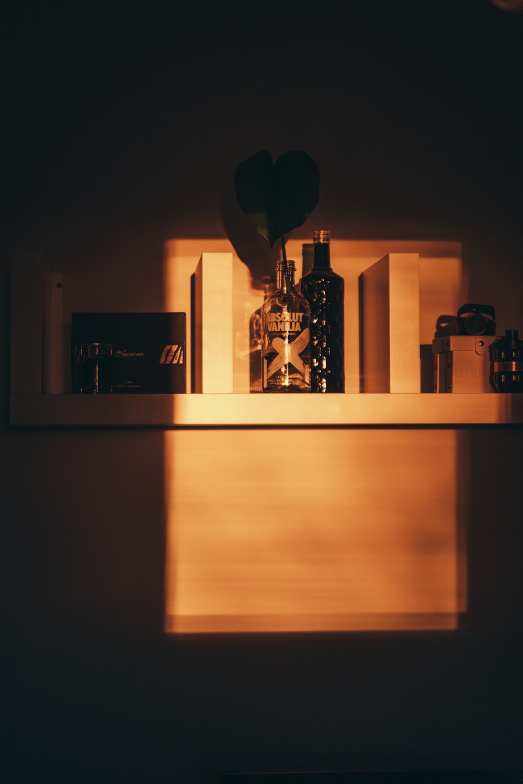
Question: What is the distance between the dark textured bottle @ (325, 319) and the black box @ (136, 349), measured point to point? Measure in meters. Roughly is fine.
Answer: Around 0.4 m.

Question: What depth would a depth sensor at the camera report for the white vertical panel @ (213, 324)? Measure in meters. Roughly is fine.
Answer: Around 1.4 m.

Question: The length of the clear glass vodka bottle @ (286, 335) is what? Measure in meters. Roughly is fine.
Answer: Around 0.2 m.

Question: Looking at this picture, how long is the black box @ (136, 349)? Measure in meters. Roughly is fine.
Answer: Around 0.2 m.

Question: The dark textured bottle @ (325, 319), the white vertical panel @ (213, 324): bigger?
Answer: The dark textured bottle.

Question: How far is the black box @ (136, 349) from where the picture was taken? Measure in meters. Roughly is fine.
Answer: Around 1.5 m.

